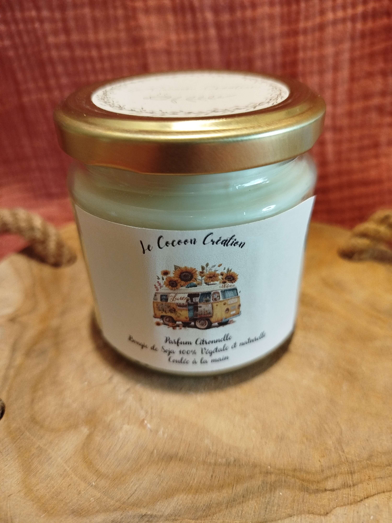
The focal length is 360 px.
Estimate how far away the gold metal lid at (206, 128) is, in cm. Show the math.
Opposite edges: (53, 118), (324, 118)
True size ≈ 7.5 cm
Size in the image = 324 - 53 = 271 px
Depth = focal length * true size / size in the image = 360 * 7.5 / 271 = 10.0 cm
